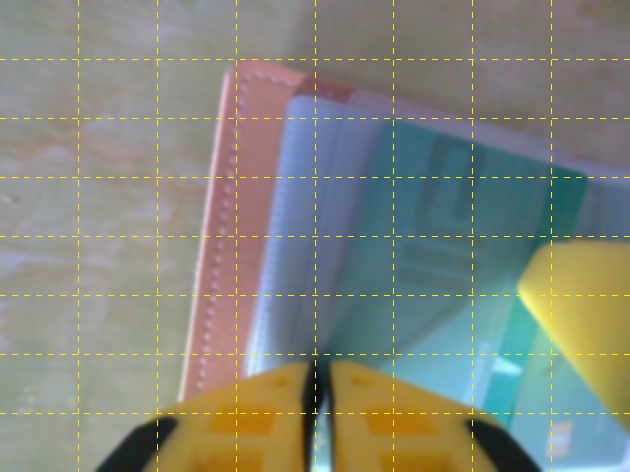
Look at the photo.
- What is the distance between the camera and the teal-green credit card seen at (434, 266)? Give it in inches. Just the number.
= 3.5
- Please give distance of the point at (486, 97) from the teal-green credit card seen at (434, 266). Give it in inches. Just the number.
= 2.1
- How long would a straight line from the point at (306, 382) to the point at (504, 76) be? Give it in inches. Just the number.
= 3.8
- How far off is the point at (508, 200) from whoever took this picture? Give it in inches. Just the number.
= 3.5
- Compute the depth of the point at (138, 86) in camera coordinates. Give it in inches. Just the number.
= 3.2
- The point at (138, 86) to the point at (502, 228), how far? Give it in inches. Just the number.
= 3.4
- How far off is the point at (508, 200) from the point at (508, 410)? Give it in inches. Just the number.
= 2.2
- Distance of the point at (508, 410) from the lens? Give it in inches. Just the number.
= 4.0
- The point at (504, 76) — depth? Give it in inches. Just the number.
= 4.2
